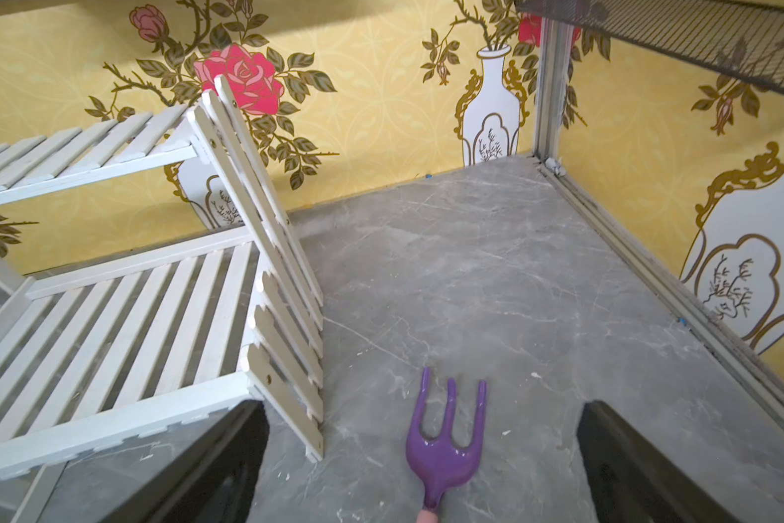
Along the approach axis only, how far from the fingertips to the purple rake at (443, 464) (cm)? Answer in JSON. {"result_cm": 12.2}
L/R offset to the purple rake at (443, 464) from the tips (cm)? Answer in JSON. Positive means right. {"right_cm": 2.4}
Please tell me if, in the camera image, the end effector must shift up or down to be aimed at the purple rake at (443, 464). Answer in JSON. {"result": "down"}
